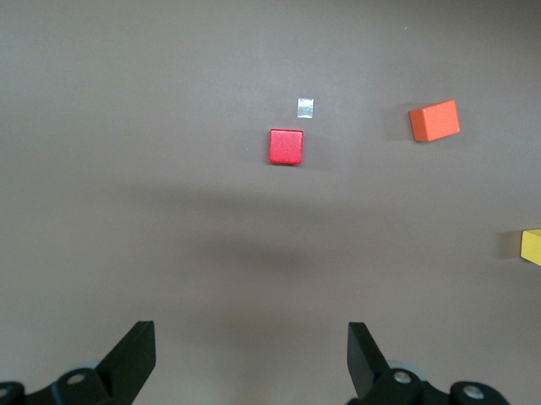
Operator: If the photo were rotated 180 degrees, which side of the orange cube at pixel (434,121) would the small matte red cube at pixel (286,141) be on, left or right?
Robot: Right
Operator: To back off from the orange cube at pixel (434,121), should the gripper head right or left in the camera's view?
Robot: Left
